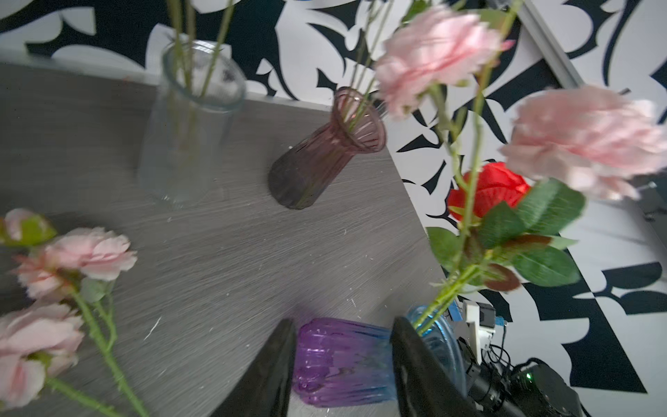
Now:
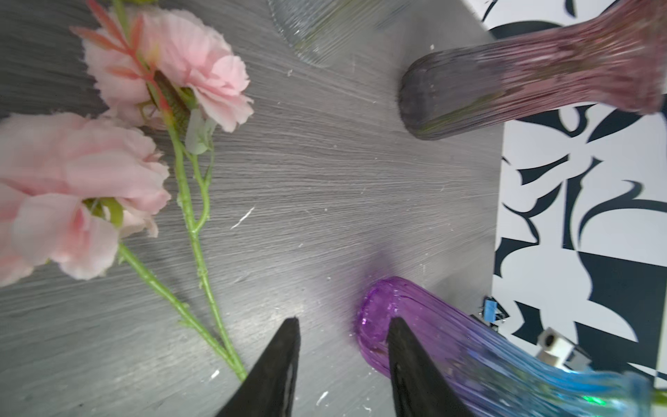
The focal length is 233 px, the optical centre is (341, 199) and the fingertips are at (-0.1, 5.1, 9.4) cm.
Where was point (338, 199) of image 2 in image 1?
[237, 282]
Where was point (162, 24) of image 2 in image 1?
[59, 245]
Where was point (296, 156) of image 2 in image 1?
[189, 268]
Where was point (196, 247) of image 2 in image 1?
[111, 362]
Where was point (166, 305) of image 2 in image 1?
out of view
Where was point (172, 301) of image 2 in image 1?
[102, 410]
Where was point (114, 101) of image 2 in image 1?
[39, 294]
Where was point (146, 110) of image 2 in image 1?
[63, 290]
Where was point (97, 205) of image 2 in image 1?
[30, 357]
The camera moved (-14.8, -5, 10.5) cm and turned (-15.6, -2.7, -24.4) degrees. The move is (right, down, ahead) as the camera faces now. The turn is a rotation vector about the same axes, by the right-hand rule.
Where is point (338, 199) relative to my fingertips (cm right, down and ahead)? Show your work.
Same point in image 1: (237, 282)
Lens distortion: small
Without the rotation = (237, 282) rotated by (15.6, 2.7, 24.4) degrees = (242, 172)
Parallax in x = 242 − 338 = -96 px
Pixels from centre = 242 − 341 = -99 px
Depth = (focal length × move right − pixels from centre × move ahead) ÷ parallax = (233 × (-14.8) − (-99) × 10.5) ÷ (-96) = (-3448.4 − (-1039.5)) ÷ (-96) = -2408.9 ÷ (-96) = 25.1 cm
Right of the camera = (x − centre x) × depth ÷ focal length = (338 − 341) × 25.1 ÷ 233 = -0.3 cm
Down from the camera = (y − centre y) × depth ÷ focal length = (199 − 199) × 25.1 ÷ 233 = 0.0 cm
From the fingertips = (right, down, depth) − fingertips = (-0.3, 0.0, 25.1) − (-0.1, 5.1, 9.4) = (-0.2, -5.1, 15.7) cm
If I closed now, would that point be between the fingertips? no
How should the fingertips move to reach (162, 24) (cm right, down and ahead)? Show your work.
Same point in image 1: (59, 245)
Lens distortion: small
Without the rotation = (59, 245) rotated by (15.6, 2.7, 24.4) degrees = (90, 64)
Parallax in x = 90 − 162 = -72 px
Pixels from centre = 90 − 341 = -251 px
Depth = (focal length × move right − pixels from centre × move ahead) ÷ parallax = (233 × (-14.8) − (-251) × 10.5) ÷ (-72) = (-3448.4 − (-2635.5)) ÷ (-72) = -812.9 ÷ (-72) = 11.3 cm
Right of the camera ≈ -8.8 cm
Down from the camera ≈ -8.0 cm
From the fingertips = (right, down, depth) − fingertips = (-8.8, -8.0, 11.3) − (-0.1, 5.1, 9.4) = (-8.7, -13.1, 1.9) cm
If I closed now, would that point be between the fingertips? no
